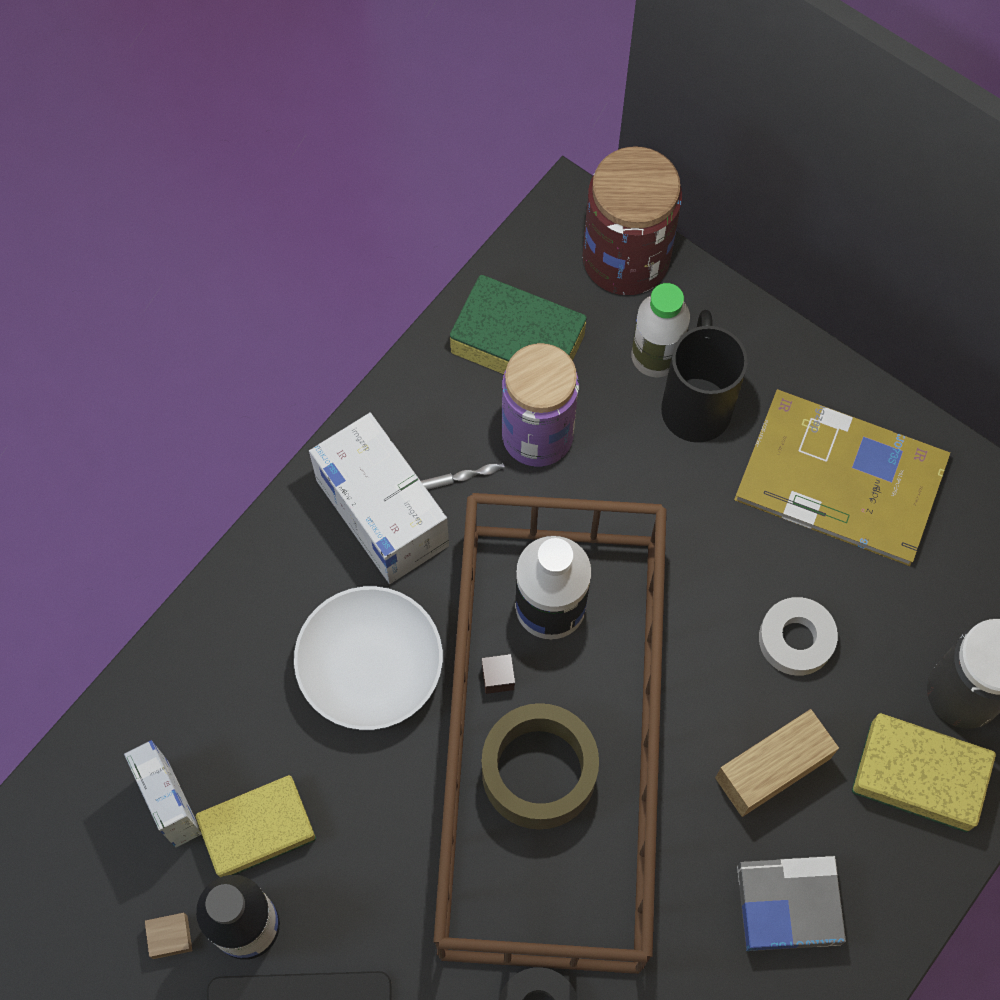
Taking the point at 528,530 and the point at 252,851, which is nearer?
the point at 252,851

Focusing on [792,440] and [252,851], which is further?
[792,440]

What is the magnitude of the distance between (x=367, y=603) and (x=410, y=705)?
0.105 meters

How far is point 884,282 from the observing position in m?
1.854

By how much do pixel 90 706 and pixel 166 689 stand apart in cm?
7.0

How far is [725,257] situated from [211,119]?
889mm

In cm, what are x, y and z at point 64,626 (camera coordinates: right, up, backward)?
(-56.2, -16.3, -226.2)

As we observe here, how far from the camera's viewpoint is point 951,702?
61.02 inches

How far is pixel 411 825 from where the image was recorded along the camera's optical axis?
1.564m

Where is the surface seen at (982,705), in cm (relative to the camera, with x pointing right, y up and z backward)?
(41.8, -17.8, -151.7)

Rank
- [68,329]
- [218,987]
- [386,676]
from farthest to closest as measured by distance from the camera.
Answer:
[68,329]
[386,676]
[218,987]

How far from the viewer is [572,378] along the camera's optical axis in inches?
61.79

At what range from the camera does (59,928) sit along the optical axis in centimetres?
153.1

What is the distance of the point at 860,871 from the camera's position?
1.550 metres

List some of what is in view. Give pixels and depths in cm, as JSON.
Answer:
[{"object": "sponge", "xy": [255, 827], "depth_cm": 153.6}, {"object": "book", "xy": [843, 477], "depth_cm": 167.2}]

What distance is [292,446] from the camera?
2354 millimetres

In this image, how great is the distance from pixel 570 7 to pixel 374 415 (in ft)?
3.727

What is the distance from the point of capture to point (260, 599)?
164.0 centimetres
